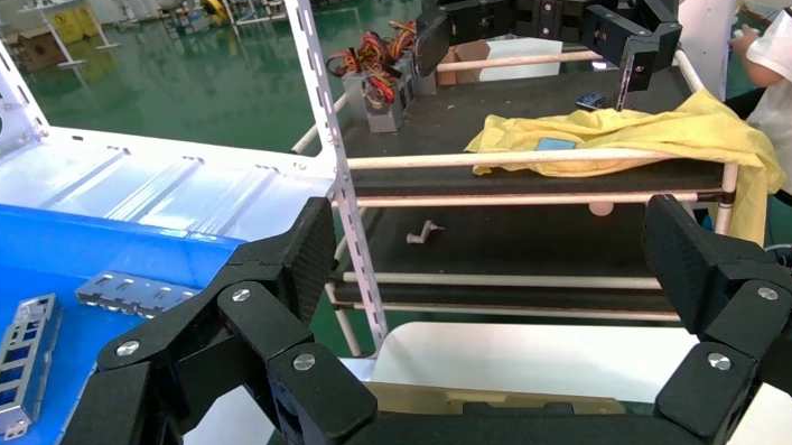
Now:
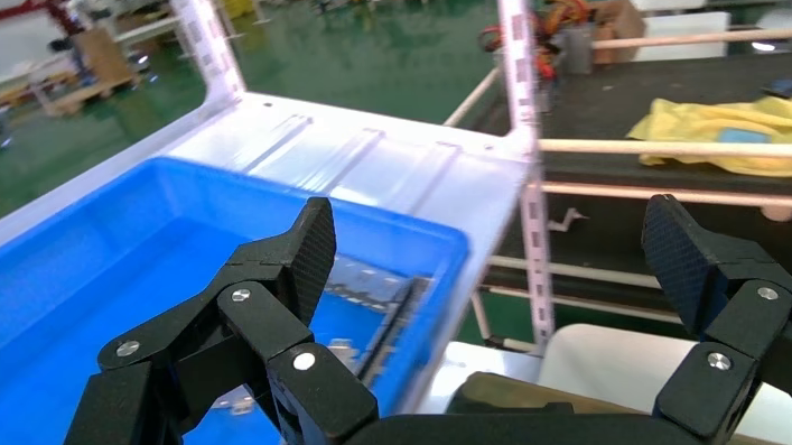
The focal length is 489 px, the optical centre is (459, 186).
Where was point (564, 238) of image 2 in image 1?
[421, 249]
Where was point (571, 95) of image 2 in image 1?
[418, 115]
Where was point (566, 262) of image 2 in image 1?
[423, 271]
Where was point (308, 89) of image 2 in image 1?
[166, 117]
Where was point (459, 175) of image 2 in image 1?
[273, 194]
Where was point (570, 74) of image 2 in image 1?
[418, 95]
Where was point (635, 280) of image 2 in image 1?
[485, 281]
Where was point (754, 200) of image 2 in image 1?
[565, 198]
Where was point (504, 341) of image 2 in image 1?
hidden
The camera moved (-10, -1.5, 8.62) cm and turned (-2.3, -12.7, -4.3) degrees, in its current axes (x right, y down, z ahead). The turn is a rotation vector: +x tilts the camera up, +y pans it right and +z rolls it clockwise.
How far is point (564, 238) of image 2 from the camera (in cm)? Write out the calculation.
Same point in image 1: (421, 249)
Lens distortion: small
Without the rotation = (421, 249) rotated by (2.3, 12.7, 4.3) degrees = (526, 230)
Disparity in x = 526 − 564 = -38 px
Pixels from centre = 526 − 459 = 67 px
Depth = (focal length × move right − pixels from centre × move ahead) ÷ disparity = (489 × (-10) − 67 × 8.62) ÷ (-38) = (-4890 − 577.54) ÷ (-38) = -5467.54 ÷ (-38) = 143.9 cm
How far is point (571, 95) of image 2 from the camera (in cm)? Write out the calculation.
Same point in image 1: (418, 115)
Lens distortion: small
Without the rotation = (418, 115) rotated by (2.3, 12.7, 4.3) degrees = (533, 95)
Disparity in x = 533 − 571 = -38 px
Pixels from centre = 533 − 459 = 74 px
Depth = (focal length × move right − pixels from centre × move ahead) ÷ disparity = (489 × (-10) − 74 × 8.62) ÷ (-38) = (-4890 − 637.88) ÷ (-38) = -5527.88 ÷ (-38) = 145.5 cm
